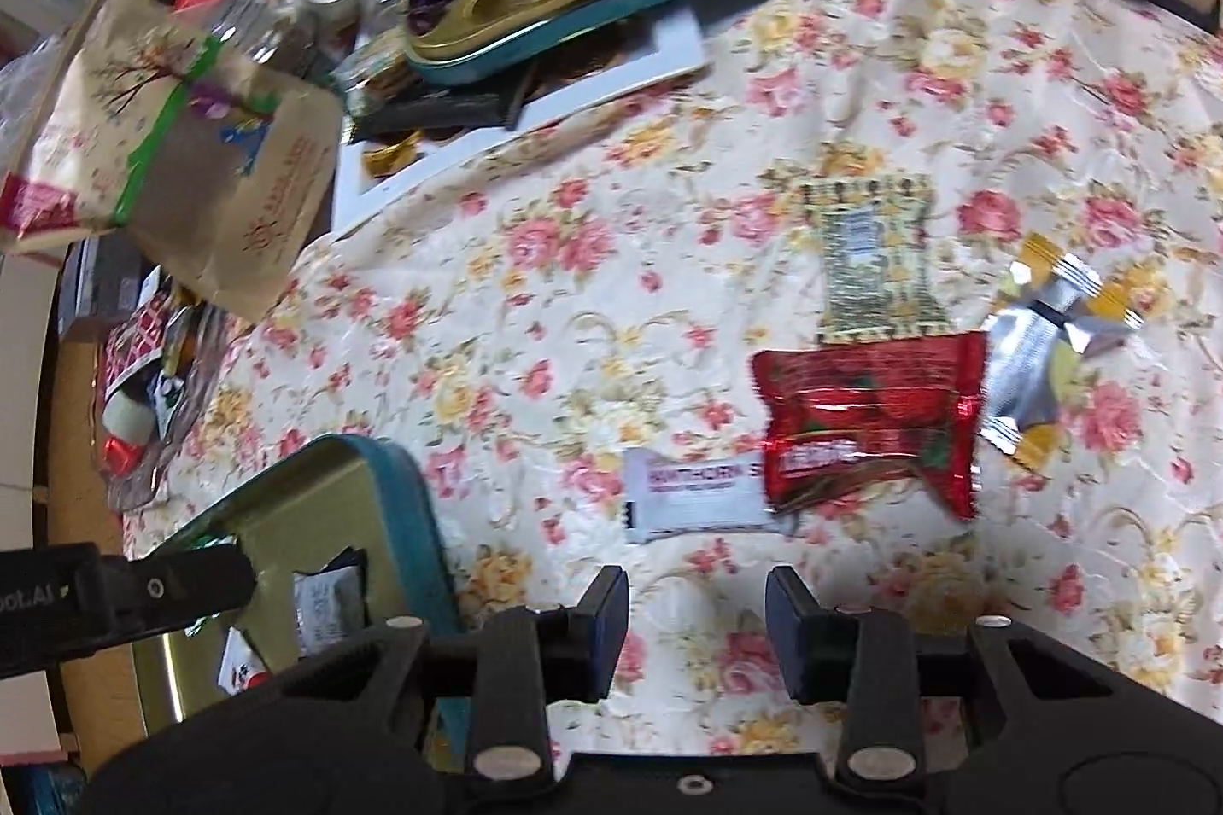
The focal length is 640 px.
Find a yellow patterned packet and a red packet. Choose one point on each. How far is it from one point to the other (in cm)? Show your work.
Yellow patterned packet: pixel (1056, 318), depth ≈ 19.0 cm
Red packet: pixel (856, 415), depth ≈ 19.7 cm
Gap in the image plane ≈ 7.9 cm
Depth gap = 19.7 - 19.0 = 0.7 cm
Distance = √(gap in the image plane² + depth gap²) = √(7.9² + 0.7²) = 7.9 cm
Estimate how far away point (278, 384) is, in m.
0.317
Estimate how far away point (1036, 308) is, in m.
0.195
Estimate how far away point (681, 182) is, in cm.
26.3
